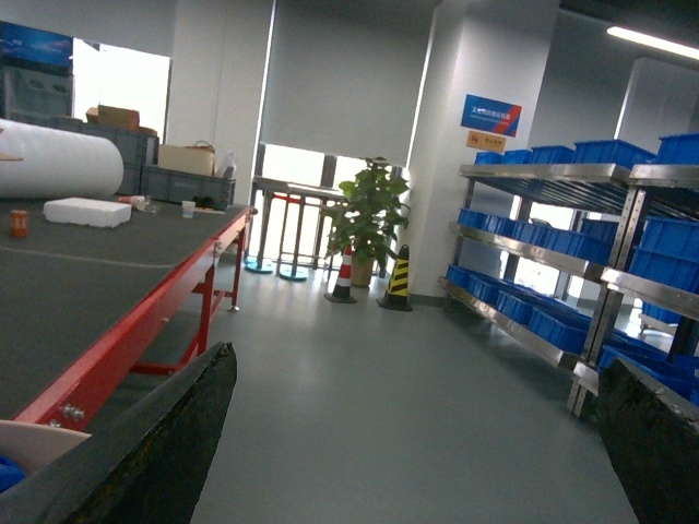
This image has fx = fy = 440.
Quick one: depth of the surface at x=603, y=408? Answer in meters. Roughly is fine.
Approximately 0.09 meters.
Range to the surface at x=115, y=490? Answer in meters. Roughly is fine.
0.06 meters from the camera.
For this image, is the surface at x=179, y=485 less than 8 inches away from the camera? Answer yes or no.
yes
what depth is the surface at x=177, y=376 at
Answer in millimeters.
About 83 millimeters.
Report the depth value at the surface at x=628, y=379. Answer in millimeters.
Depth: 87 millimeters.
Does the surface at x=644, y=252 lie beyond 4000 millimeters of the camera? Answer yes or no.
no
